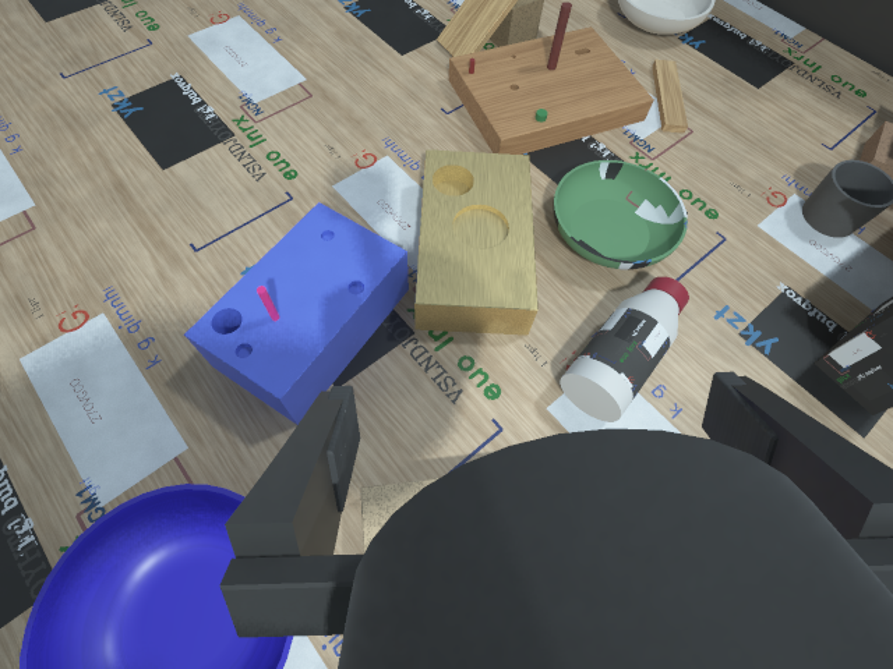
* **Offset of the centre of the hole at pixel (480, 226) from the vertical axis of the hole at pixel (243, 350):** 18.6 cm
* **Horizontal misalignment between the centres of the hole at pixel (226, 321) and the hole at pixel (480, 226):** 18.7 cm
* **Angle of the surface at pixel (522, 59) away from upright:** 89 deg
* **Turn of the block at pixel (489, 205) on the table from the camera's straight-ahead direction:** 3 deg
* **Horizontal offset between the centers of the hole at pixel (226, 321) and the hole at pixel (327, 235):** 8.8 cm
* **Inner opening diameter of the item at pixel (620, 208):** 10.1 cm
